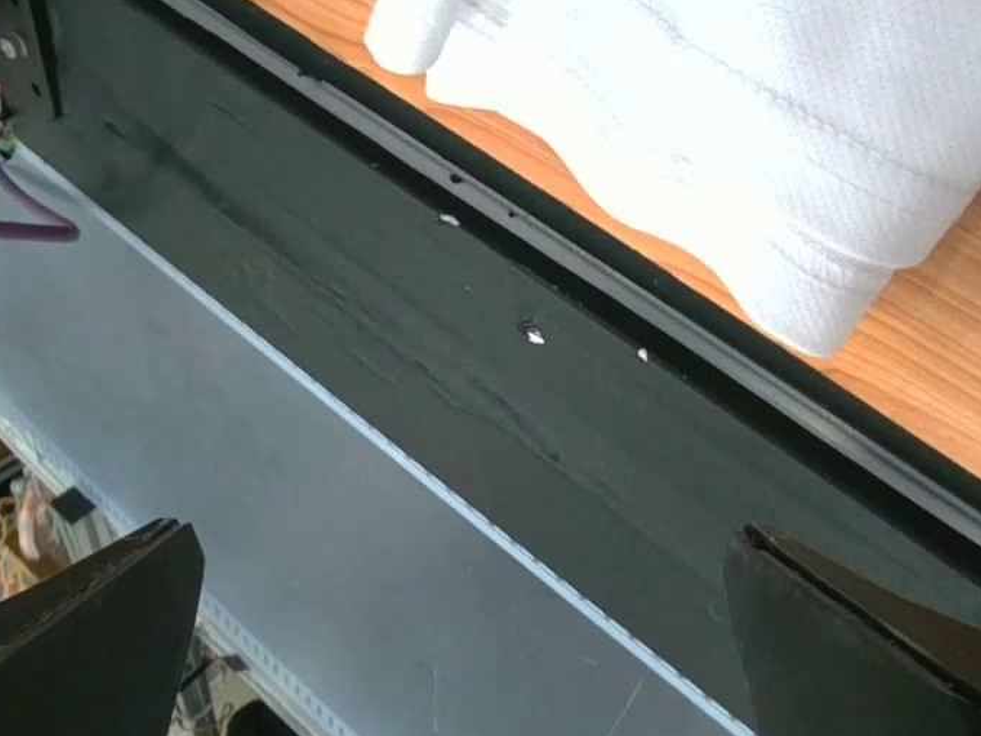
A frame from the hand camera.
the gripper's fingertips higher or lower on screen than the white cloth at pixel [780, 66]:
Lower.
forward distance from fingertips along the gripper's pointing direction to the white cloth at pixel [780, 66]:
7.6 centimeters.
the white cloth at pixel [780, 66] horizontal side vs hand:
Right.
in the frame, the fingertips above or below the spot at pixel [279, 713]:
Above.
